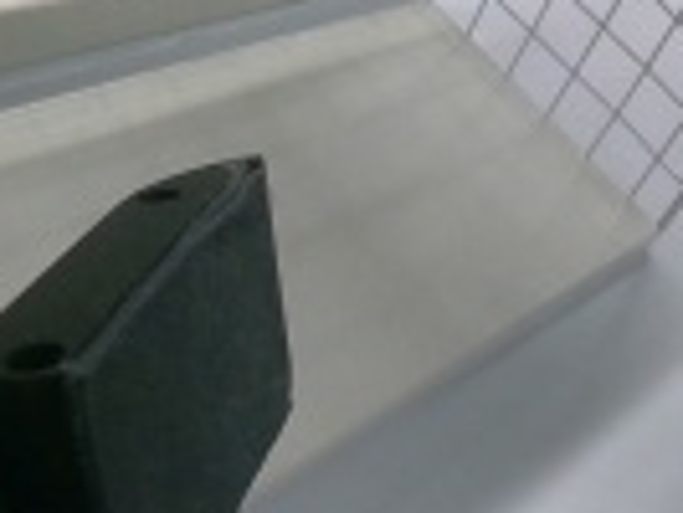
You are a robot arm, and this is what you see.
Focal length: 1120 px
more remote of the point at x=552, y=428 and the point at x=192, y=484	The point at x=552, y=428.
more remote of the point at x=397, y=264 and the point at x=665, y=228	The point at x=665, y=228.
more remote of the point at x=397, y=433 and the point at x=603, y=156	The point at x=603, y=156.
range to the point at x=552, y=412	38.2 cm.
